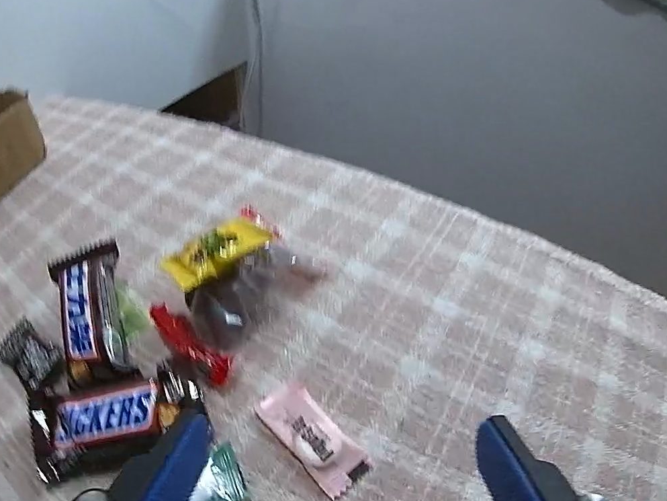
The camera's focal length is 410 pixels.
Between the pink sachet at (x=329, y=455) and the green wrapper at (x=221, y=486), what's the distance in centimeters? ~4.3 cm
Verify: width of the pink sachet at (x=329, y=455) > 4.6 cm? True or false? false
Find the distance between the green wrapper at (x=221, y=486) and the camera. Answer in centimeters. ~14.0 cm
